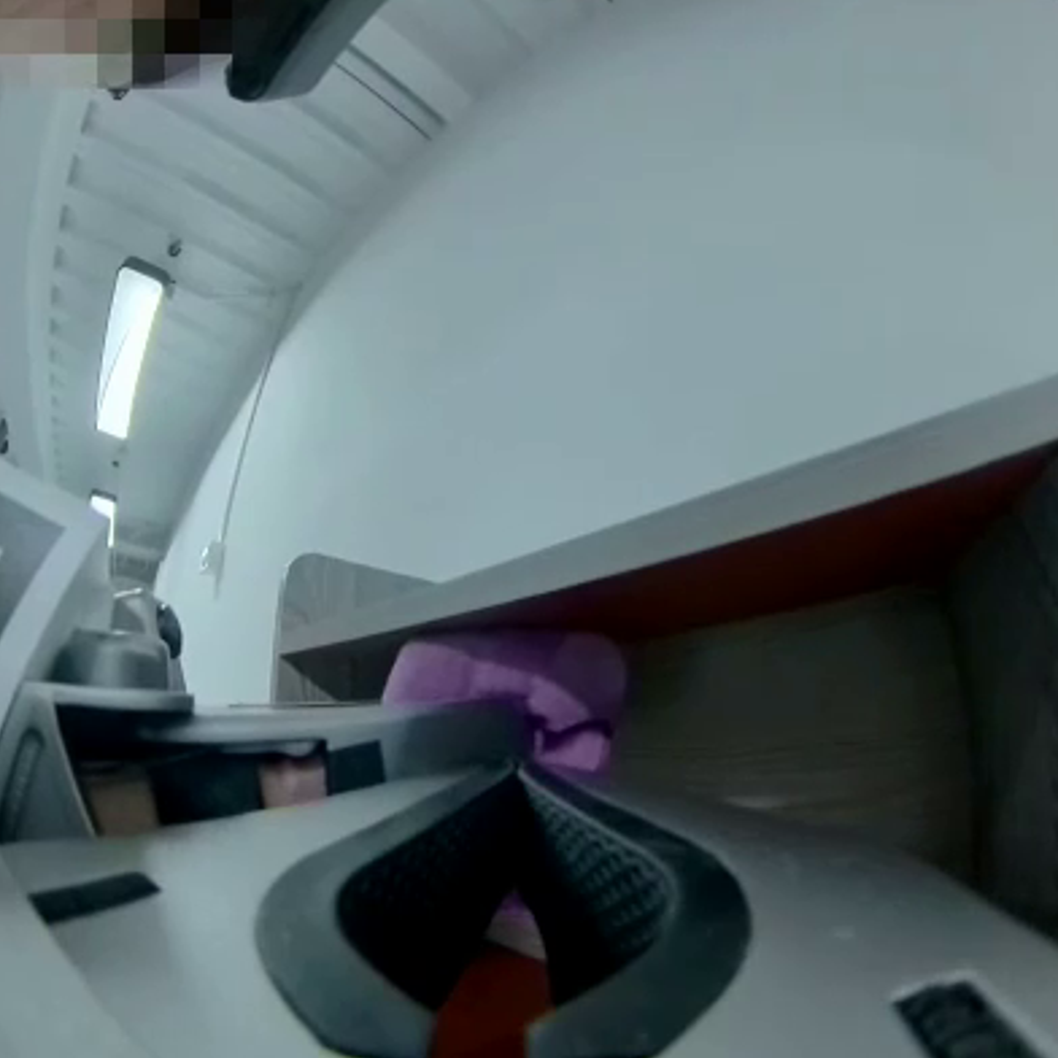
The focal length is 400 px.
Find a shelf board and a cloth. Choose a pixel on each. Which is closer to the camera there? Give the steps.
Shelf board: pixel (811, 487), depth ≈ 6.6 cm
Cloth: pixel (508, 686), depth ≈ 12.9 cm
Depths: 6.6 < 12.9
Closer: shelf board
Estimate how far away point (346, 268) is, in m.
0.90
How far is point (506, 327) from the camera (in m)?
0.37
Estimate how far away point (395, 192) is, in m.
0.88
